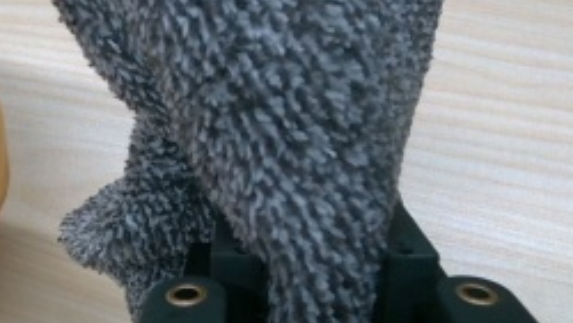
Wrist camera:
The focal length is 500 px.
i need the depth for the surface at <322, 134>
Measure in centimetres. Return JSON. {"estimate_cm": 7}
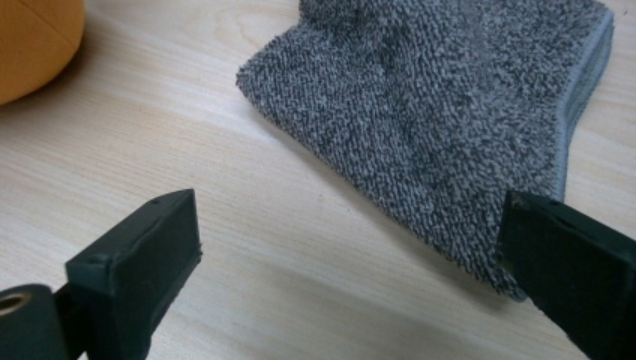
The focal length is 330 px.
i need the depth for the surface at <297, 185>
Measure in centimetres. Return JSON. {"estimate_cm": 14}
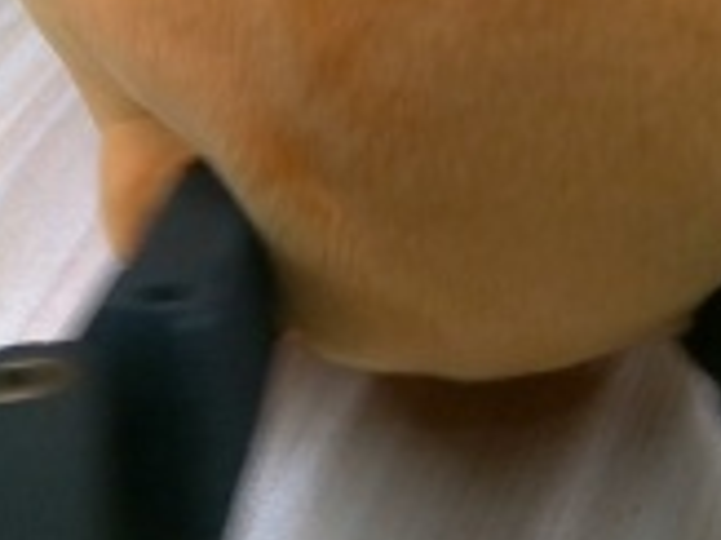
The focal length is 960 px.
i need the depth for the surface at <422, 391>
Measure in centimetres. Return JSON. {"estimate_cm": 12}
